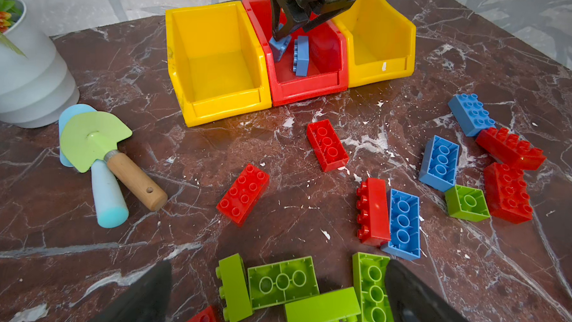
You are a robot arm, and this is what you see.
If the long red lego @ (373, 218) rolls and bumps the blue brick @ (471, 115), does the blue brick @ (471, 115) get pushed right or left as the camera sees it? right
A hand sweeping in sideways from the left side of the frame would come level with which one first, the blue brick @ (471, 115) or the long red lego @ (373, 218)? the long red lego
After a left-right mirror of this image, would the part of the white flower pot @ (24, 89) sit in the right or left half? right
